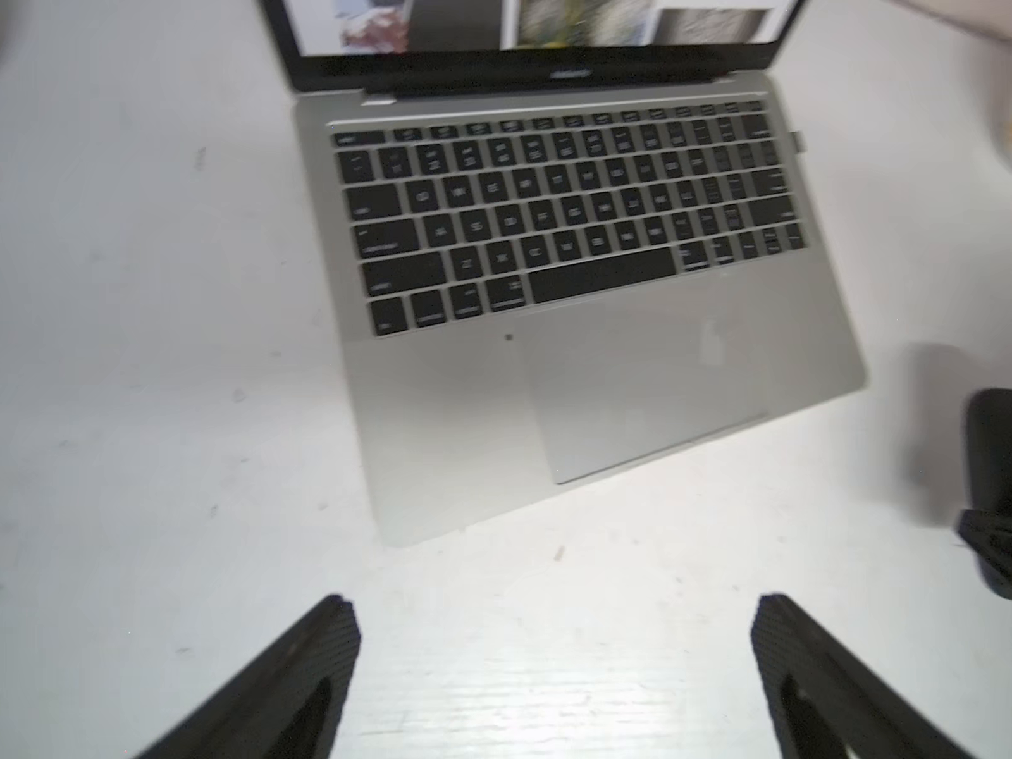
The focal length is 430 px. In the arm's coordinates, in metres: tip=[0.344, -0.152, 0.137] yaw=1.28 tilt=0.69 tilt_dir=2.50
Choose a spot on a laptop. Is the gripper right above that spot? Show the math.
Laptop: pixel (587, 302)
Going straight down, the gripper lands at: (489, 523)
Gap right in the image ≈ 0.052 m
Gap up in the image ≈ 0.112 m
Image right, in the arm's axes = (cos(yaw), sin(yaw)) = (cos(1.28), sin(1.28)) = (0.287, 0.958)
Image up, in the arm's axes = (-sin(yaw), cos(yaw)) = (-0.958, 0.287)
Move = gap right × image right + gap up × image up = 0.052 × (0.287, 0.958) + 0.112 × (-0.958, 0.287) = (-0.092, 0.082) m
Target = tip + move = (0.344, -0.152) + (-0.092, 0.082) = (0.252, -0.070) m
Distance to move = √((-0.092)² + 0.082²) = 0.123 m
Lined up (within 0.02 m)? 0.123 ≥ 0.02, so no
